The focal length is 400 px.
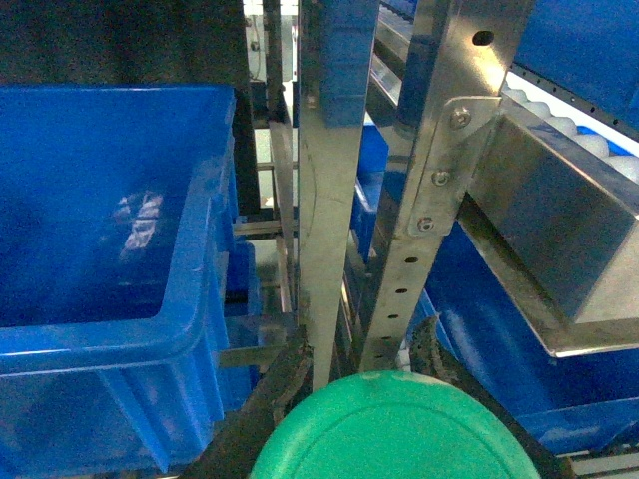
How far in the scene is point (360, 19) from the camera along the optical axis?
181 millimetres

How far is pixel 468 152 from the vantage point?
0.916 ft

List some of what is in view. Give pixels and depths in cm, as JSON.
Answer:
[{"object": "green button", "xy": [394, 430], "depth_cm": 6.5}]

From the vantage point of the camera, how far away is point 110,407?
0.213 m

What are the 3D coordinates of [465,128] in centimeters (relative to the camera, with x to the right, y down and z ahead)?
(9.3, -7.8, 26.4)

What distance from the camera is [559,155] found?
0.213 meters

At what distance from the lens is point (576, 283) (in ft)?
0.677

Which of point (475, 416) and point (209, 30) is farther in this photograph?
point (209, 30)

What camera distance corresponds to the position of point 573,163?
0.675 ft

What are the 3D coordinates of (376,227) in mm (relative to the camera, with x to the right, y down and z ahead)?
(48, -18, 366)

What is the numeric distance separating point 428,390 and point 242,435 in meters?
0.031

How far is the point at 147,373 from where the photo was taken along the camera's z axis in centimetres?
20.0

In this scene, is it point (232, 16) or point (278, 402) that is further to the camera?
point (232, 16)

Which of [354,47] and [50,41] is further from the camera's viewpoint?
[50,41]

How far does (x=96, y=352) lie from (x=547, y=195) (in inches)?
9.42

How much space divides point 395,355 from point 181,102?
37.6 cm

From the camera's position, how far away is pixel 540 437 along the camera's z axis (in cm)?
52.7

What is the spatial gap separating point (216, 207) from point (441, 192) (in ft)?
0.542
